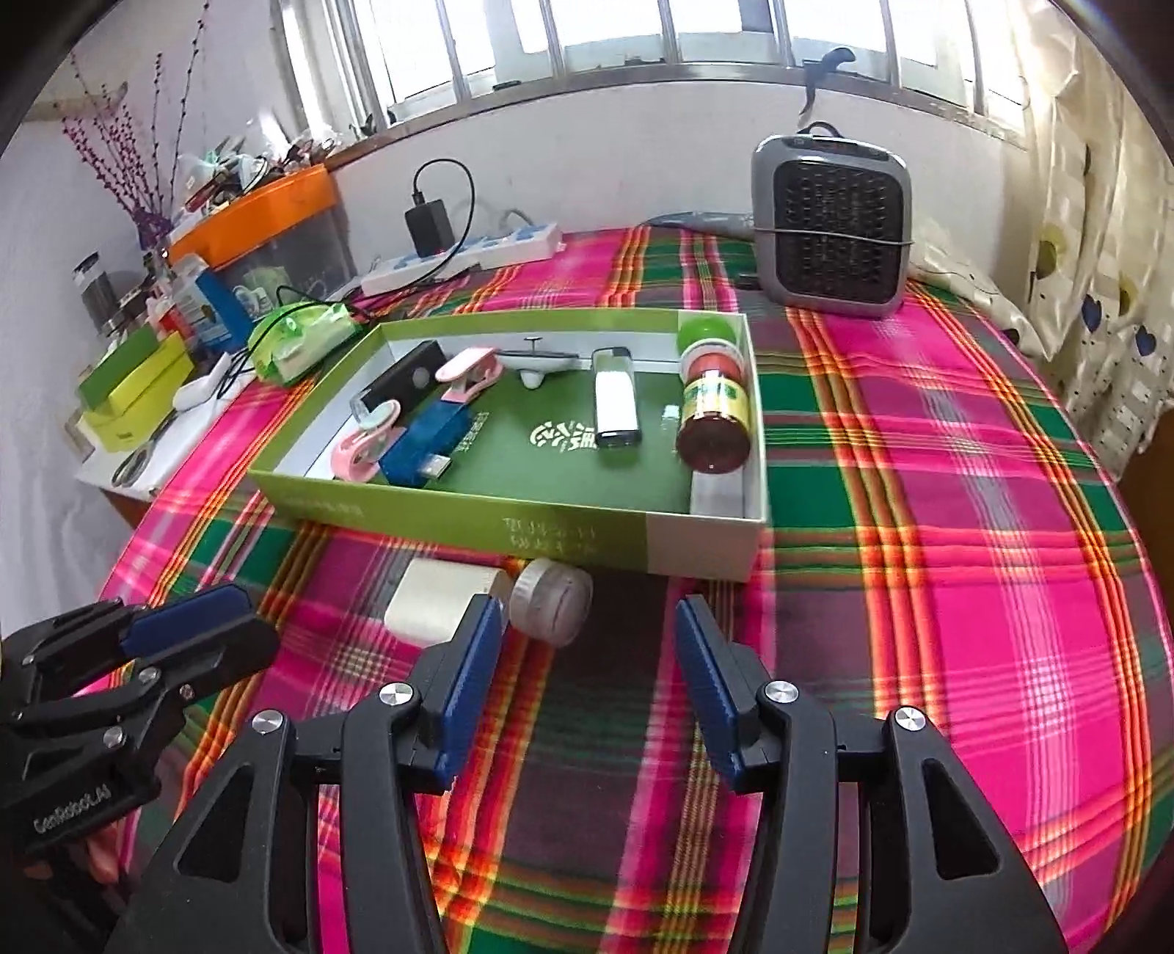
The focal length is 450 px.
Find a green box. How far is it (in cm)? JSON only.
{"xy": [711, 541], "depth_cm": 13.8}
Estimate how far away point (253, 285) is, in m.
0.47
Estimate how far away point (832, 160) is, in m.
0.19
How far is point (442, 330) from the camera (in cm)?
26.6
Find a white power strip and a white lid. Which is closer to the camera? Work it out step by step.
White power strip: at (536, 243), depth ~ 42.4 cm
White lid: at (552, 594), depth ~ 13.5 cm
Comparison: 13.5 < 42.4
Answer: white lid
